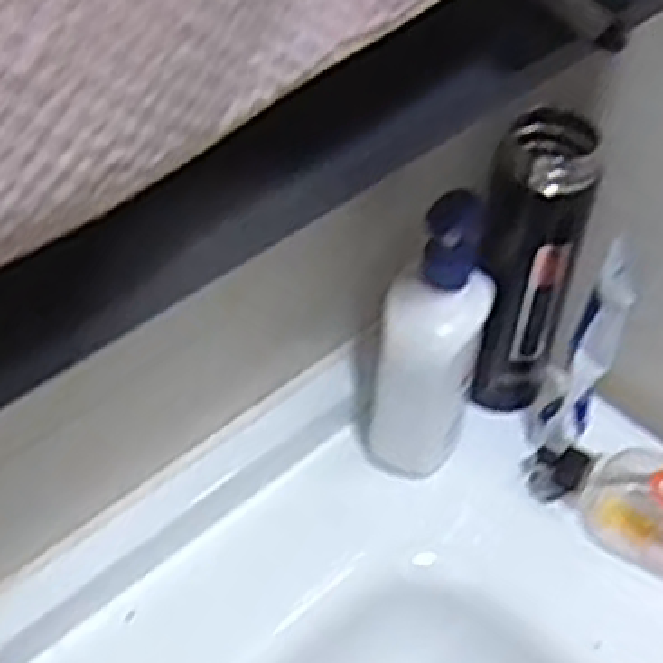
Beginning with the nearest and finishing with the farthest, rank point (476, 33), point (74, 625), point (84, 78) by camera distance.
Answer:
point (84, 78) < point (476, 33) < point (74, 625)

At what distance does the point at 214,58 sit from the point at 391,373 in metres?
0.515

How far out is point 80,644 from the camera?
64.3cm

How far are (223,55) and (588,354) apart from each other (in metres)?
0.484

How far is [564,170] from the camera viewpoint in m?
0.651

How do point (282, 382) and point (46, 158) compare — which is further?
point (282, 382)

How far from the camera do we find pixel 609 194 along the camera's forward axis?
701 millimetres

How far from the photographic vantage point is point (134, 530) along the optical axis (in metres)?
0.661

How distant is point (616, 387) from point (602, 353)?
0.342 ft

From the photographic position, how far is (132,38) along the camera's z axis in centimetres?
22.3

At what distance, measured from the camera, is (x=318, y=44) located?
30.7 centimetres

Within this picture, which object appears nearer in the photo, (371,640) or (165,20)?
(165,20)

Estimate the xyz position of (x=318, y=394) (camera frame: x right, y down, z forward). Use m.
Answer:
(-0.008, 0.041, 0.732)

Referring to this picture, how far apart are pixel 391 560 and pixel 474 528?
0.059m

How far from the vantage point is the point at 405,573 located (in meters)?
0.698

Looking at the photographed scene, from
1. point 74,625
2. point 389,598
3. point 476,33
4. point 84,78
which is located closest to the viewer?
point 84,78

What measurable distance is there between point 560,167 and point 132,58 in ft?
1.506

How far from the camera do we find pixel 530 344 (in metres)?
0.745

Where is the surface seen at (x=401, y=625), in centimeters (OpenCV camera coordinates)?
(4.5, 18.6, 70.3)

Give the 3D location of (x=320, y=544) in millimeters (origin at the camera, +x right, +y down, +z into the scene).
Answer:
(-7, 133, 695)

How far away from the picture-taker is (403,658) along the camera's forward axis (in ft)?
2.310

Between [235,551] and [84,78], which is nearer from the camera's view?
[84,78]

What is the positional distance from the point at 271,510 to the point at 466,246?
20.0cm
